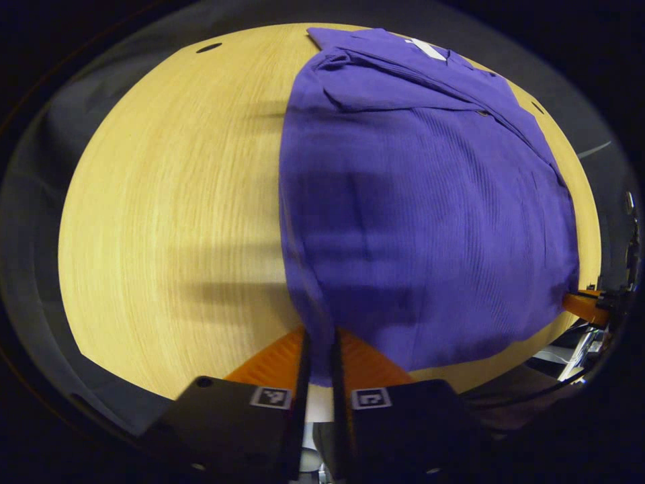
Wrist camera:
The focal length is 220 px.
**What's the distance to pixel <373, 330> from the camera position?**
The camera is 134 mm from pixel <373, 330>.

**Please tell me the depth of the purple garment located at <420, 202> as seen from the camera.**
144 mm or so.

**Please compute the straight-line distance between the purple garment located at <420, 202> and the round wooden table located at <170, 202>.**
Estimated: 194 mm.

